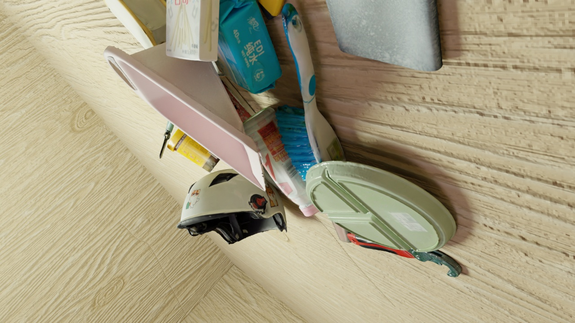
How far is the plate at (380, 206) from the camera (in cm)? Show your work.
Endpoints: (306, 174), (454, 234)
True size ≈ 23.7 cm
Size in the image = sqrt((454 - 306)^2 + (234 - 174)^2) = 160 px
Focal length ≈ 410 px
Depth = focal length * true size / size in the image = 410 * 23.7 / 160 = 60.7 cm
